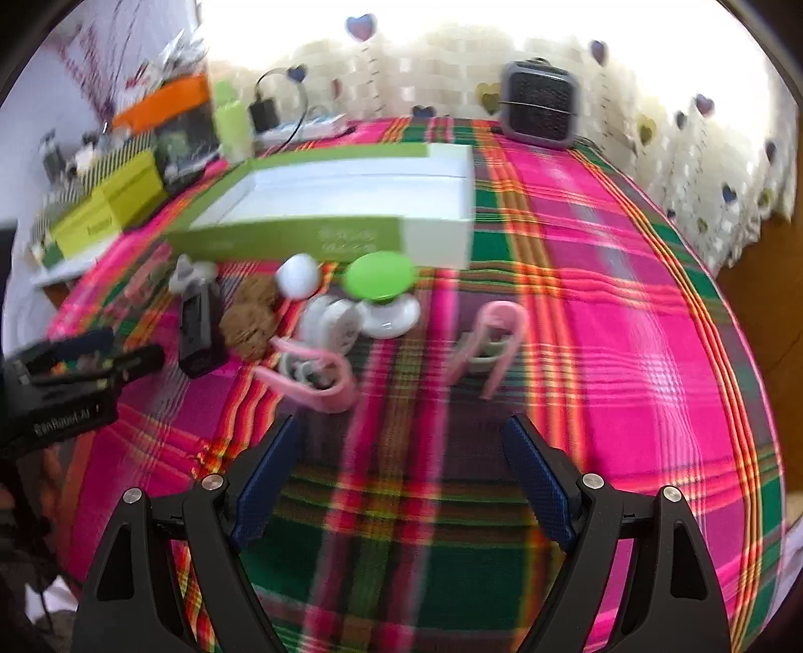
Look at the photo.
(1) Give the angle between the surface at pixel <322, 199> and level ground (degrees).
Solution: 2
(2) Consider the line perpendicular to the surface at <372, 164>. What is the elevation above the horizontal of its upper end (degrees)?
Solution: 5
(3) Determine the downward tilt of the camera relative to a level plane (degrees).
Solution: 50
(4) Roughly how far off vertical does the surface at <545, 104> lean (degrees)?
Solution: 7
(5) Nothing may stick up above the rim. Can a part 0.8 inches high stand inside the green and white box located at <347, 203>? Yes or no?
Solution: Yes
